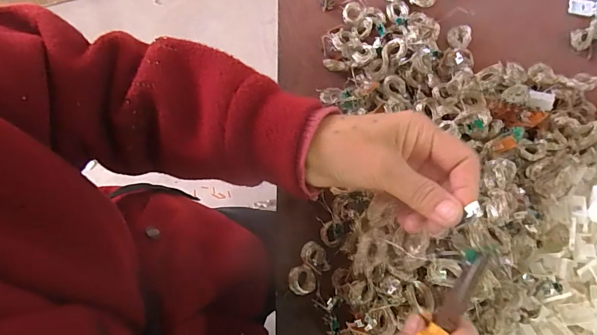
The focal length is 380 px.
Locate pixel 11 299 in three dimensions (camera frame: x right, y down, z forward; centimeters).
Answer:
(-15.4, 7.1, 20.5)

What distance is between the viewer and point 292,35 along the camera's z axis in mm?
468

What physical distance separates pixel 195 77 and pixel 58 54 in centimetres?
10.5

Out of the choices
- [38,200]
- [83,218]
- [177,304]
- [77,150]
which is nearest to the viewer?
[38,200]

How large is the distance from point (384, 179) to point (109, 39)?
237mm

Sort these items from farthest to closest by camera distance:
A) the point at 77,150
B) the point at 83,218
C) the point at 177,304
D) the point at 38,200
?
the point at 177,304
the point at 77,150
the point at 83,218
the point at 38,200

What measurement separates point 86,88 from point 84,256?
0.13m

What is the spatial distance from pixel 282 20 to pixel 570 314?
43.3 centimetres

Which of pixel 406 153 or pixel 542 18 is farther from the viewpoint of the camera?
pixel 542 18

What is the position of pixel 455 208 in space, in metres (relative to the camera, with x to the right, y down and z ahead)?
(0.095, 0.025, 0.232)

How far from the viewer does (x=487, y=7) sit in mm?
479

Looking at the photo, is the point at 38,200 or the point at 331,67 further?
the point at 331,67

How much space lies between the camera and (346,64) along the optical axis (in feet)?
1.45

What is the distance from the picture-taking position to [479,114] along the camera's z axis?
0.39m

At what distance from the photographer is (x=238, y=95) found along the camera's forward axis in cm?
26.8

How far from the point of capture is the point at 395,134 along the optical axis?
0.819 ft

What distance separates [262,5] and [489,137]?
1.22 metres

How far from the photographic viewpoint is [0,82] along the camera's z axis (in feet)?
0.82

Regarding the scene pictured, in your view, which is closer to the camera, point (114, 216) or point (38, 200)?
point (38, 200)

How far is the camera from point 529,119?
38.9 cm

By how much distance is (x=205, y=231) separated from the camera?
519mm

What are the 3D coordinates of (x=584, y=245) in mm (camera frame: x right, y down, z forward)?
(268, 73, 358)

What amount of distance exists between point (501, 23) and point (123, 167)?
46.7cm
